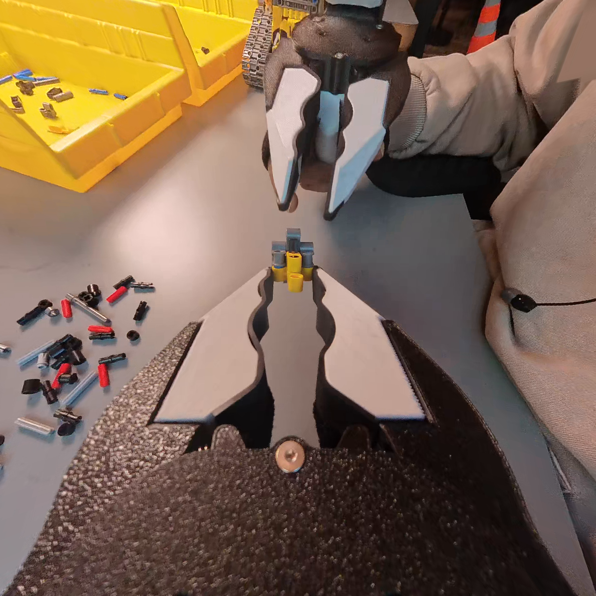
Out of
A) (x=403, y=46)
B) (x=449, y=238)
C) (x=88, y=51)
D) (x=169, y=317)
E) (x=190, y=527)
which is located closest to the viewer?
(x=190, y=527)

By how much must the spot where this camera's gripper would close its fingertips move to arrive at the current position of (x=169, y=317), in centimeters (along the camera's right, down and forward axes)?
(-10.3, 3.0, 4.8)

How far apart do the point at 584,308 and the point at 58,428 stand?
1.114ft

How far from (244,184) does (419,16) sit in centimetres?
110.1

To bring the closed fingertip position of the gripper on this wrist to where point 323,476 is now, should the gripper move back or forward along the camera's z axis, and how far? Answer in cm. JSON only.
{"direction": "back", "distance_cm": 10.3}

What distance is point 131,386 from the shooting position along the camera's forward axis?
71 millimetres

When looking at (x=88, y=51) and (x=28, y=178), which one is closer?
(x=28, y=178)

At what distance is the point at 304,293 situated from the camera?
8.71 inches

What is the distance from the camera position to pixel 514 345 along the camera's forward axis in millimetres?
184

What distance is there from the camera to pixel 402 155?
0.292 meters

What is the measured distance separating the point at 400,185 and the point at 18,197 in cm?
40.4

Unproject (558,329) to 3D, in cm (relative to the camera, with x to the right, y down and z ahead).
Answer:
(17.3, 2.1, 16.6)

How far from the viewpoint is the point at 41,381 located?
0.559 feet

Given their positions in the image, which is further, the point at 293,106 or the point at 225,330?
the point at 293,106

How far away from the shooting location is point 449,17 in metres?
2.713

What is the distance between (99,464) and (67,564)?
0.056 ft

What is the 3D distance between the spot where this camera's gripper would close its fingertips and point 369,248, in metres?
0.128

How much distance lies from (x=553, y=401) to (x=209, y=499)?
8.15 inches

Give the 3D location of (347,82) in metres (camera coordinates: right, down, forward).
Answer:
(0.035, -0.150, 0.174)

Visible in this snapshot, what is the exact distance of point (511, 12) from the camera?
203.5cm

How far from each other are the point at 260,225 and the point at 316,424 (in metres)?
0.191

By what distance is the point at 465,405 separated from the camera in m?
0.067

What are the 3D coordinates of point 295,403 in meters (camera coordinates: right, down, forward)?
(-0.002, 0.074, 0.175)

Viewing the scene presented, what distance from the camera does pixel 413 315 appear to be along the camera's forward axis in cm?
21.7

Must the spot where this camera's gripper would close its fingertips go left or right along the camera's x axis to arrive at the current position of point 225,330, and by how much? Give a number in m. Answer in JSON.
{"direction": "left", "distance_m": 0.027}

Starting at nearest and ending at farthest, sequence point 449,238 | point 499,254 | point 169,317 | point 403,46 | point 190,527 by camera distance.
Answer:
point 190,527 < point 169,317 < point 499,254 < point 449,238 < point 403,46

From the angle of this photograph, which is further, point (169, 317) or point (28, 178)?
point (28, 178)
